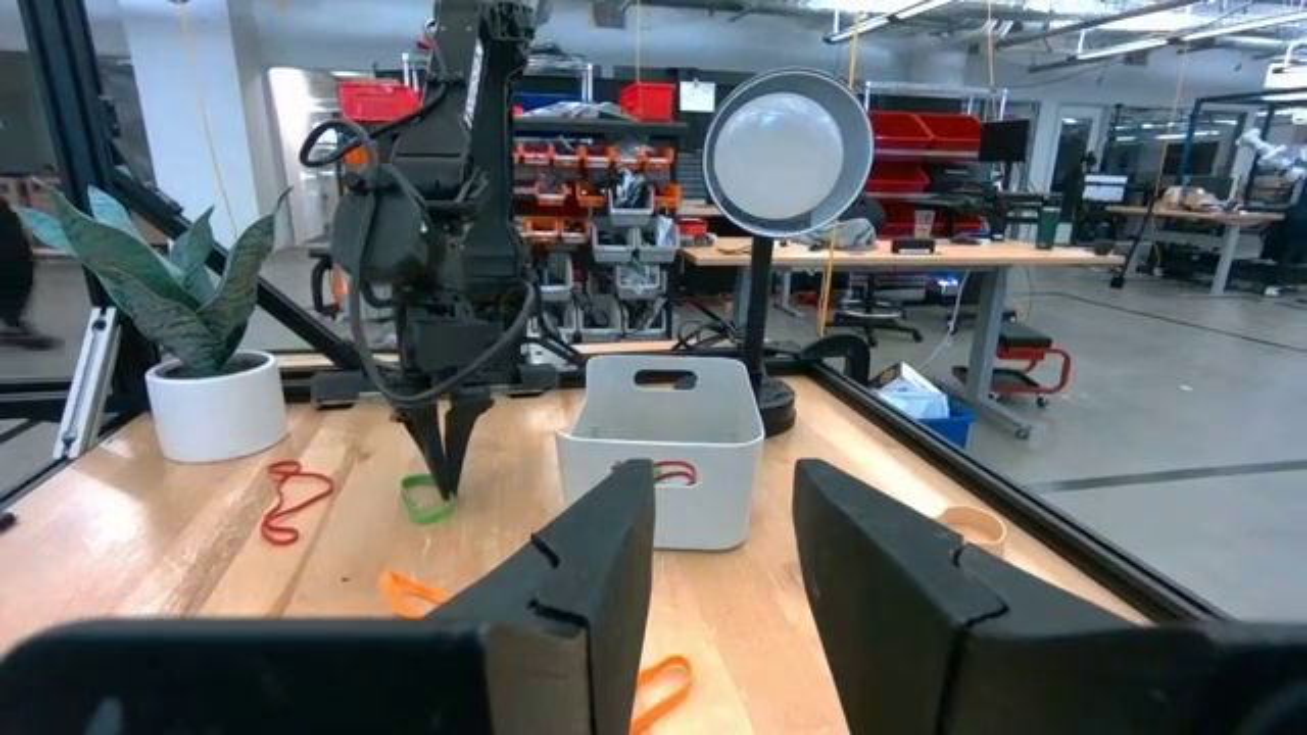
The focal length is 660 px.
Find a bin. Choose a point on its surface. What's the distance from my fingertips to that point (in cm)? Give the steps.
Where the fingertips would meet: at (721, 485), depth ≈ 10.9 cm
Bin: at (683, 421), depth ≈ 60.1 cm
Ahead = object depth − fingertip depth = 60.1 − 10.9 = 49.2 cm
Right of the fingertips ≈ 1.3 cm
Down from the fingertips ≈ 2.5 cm
Total distance = √(ahead² + right² + down²) = √(49.2² + 1.3² + 2.5²) = 49.3 cm
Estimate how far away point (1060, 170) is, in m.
5.136
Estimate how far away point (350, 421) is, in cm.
64.9
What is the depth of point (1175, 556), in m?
1.946
